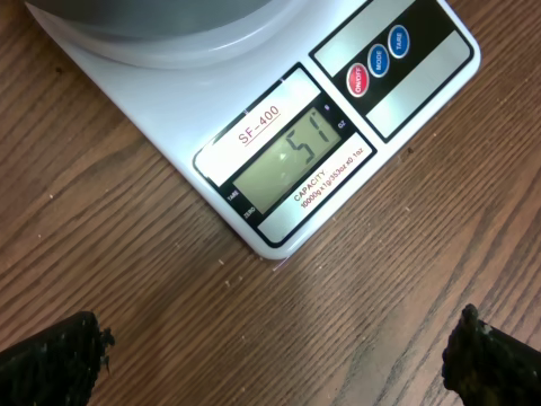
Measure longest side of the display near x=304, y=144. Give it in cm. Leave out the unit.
5.0

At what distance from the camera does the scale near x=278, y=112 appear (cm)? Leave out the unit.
16.6

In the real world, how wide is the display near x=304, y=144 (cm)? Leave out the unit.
2.0

